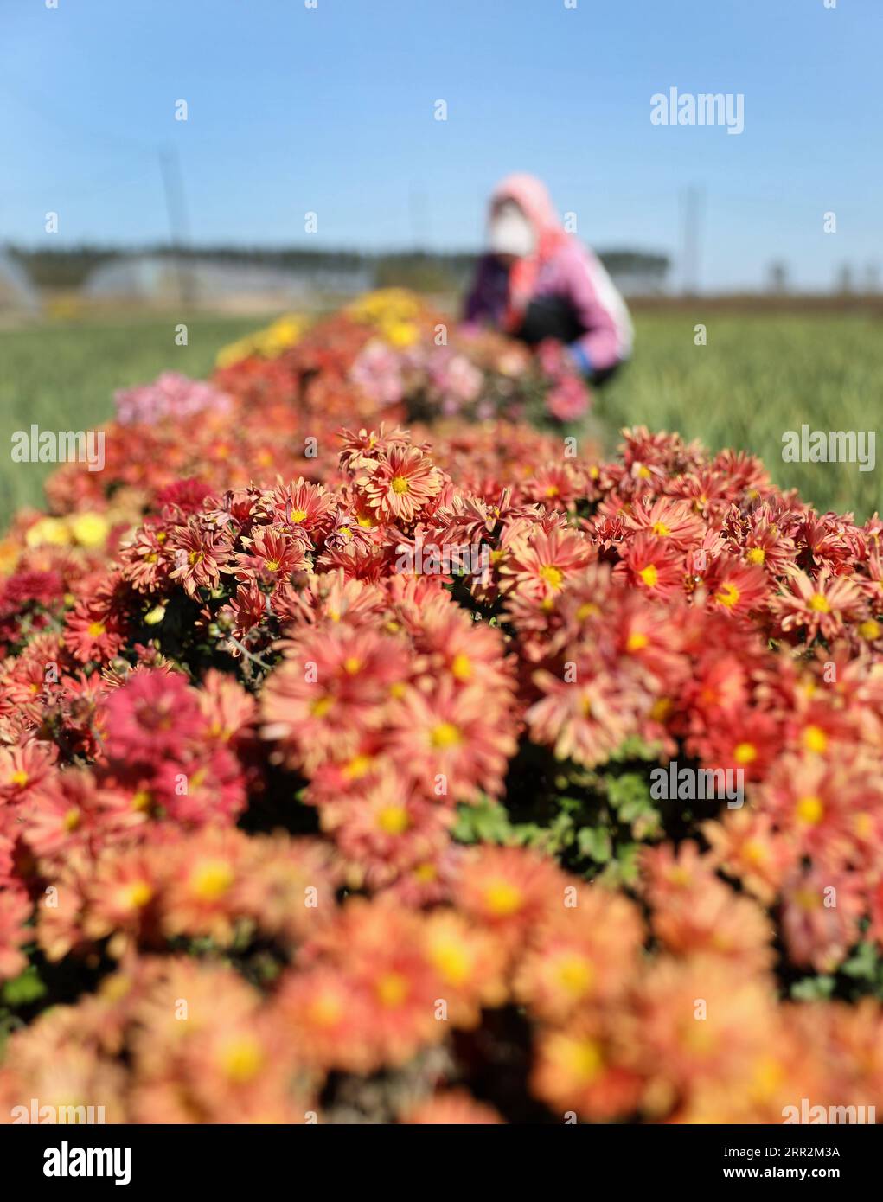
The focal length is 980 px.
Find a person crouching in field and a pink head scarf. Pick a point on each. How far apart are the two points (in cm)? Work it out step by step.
Person crouching in field: at (547, 284), depth ≈ 351.4 cm
Pink head scarf: at (542, 230), depth ≈ 347.9 cm
Difference in the image plane ≈ 18.2 cm
Depth difference = 351.4 − 347.9 = 3.5 cm
Straight-line distance = √(difference in the image plane² + depth difference²) = √(18.2² + 3.5²) = 18.5 cm
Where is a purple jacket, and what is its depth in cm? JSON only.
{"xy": [574, 289], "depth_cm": 342.8}
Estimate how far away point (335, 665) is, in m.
1.237
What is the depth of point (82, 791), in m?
1.263
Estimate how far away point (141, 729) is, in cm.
124.5
